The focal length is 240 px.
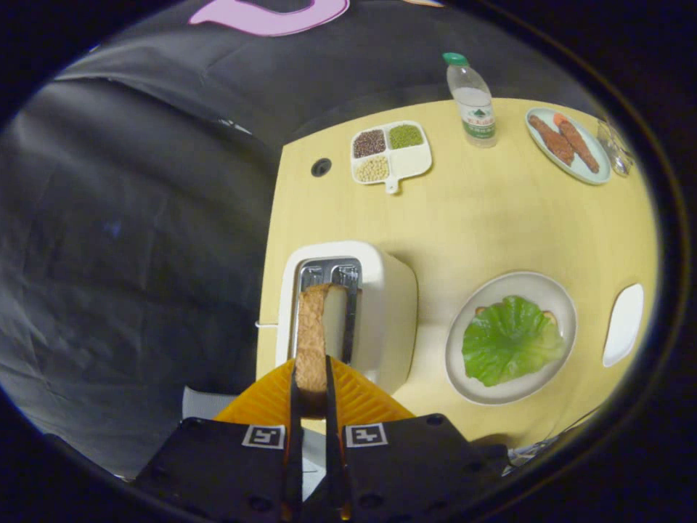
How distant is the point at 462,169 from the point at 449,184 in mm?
47

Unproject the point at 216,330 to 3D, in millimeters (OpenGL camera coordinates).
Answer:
(-400, -245, -622)

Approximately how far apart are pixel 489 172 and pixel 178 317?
32.22 inches

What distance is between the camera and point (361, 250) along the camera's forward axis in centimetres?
22.6

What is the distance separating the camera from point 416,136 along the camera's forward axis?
393 millimetres

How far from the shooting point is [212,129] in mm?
493

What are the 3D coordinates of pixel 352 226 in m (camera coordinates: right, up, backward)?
(0.008, 0.073, -0.436)

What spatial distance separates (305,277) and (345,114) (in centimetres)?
59.1

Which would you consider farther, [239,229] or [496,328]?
[239,229]

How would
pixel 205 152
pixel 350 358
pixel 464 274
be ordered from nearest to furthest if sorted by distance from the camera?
pixel 350 358 < pixel 464 274 < pixel 205 152

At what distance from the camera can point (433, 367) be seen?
31.0 cm

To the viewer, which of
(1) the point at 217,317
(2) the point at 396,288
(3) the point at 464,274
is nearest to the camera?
(2) the point at 396,288

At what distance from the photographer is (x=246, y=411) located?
2.90 inches

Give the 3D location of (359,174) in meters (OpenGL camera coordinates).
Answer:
(0.025, 0.193, -0.436)

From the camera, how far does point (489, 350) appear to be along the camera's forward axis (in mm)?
255

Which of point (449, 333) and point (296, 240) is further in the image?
point (296, 240)

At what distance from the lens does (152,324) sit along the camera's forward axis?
453 millimetres

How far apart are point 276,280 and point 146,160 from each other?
1.628 feet

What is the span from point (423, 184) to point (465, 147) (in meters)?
0.129

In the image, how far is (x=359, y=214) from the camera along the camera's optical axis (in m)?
0.436

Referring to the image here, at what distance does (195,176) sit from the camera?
502mm

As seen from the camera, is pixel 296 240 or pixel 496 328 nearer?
pixel 496 328

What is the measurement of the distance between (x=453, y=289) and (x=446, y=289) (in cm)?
1.1
